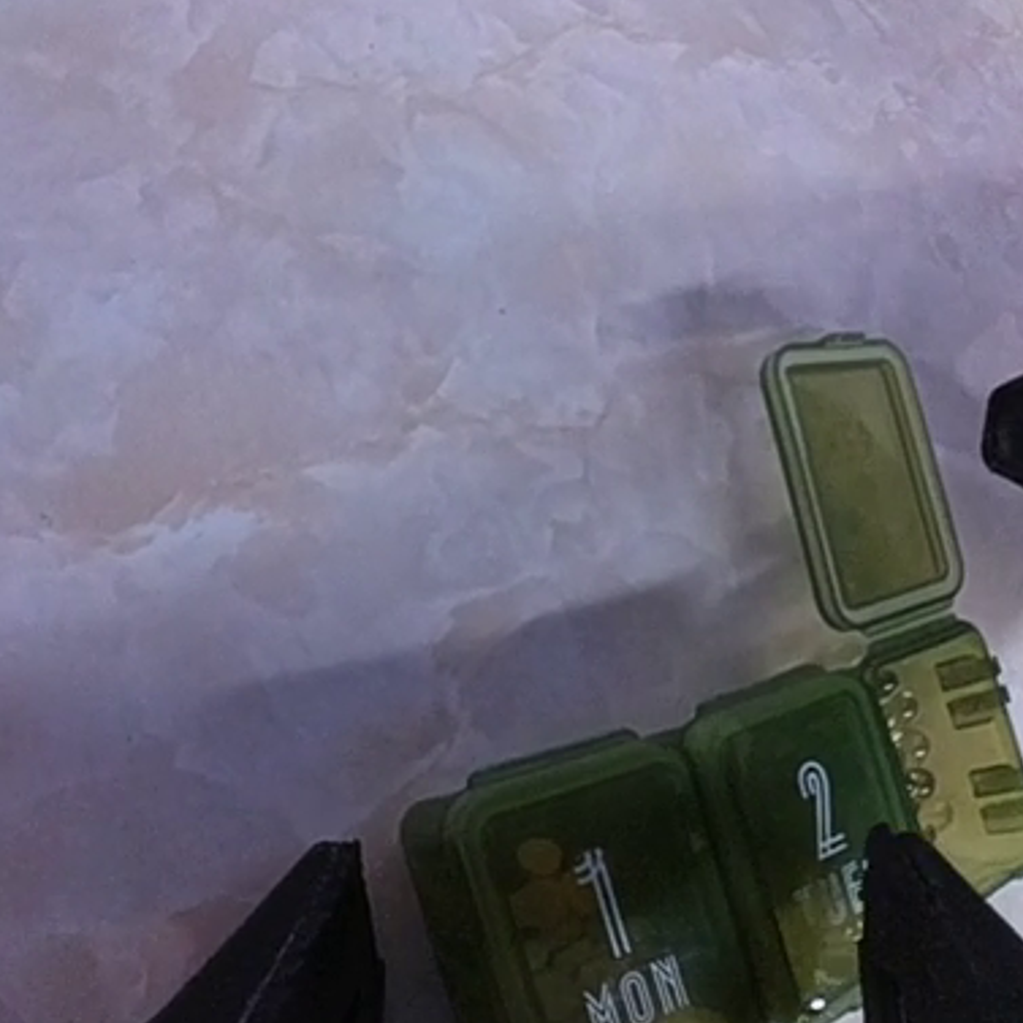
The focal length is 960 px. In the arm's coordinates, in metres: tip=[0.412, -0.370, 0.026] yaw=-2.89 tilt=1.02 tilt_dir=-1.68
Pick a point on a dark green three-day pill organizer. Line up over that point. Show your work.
Dark green three-day pill organizer: pixel (630, 896)
Spot straight below the gripper: (617, 885)
Offset right in the picture ≈ -0.002 m
Offset up in the picture ≈ -0.001 m
Picture right, in the arm's axes = (cos(yaw), sin(yaw)) = (cos(-2.89), sin(-2.89)) = (-0.969, -0.249)
Picture up, in the arm's axes = (-sin(yaw), cos(yaw)) = (0.249, -0.969)
Move = offset right × picture right + offset up × picture up = -0.002 × (-0.969, -0.249) + (-0.001) × (0.249, -0.969) = (0.002, 0.001) m
Goal = tip + move = (0.412, -0.370) + (0.002, 0.001) = (0.414, -0.369) m
Length of the move = √(0.002² + 0.001²) = 0.002 m
Lined up before moving (within 0.02 m)? 0.002 < 0.02, so yes
